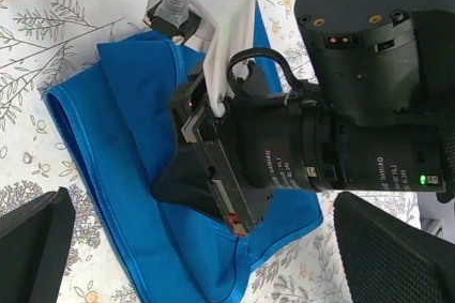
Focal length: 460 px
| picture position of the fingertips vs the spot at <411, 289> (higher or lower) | higher |
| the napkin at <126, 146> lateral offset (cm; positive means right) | -5.7 |
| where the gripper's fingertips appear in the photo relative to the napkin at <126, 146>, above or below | below |
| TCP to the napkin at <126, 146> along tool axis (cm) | 13.4 |
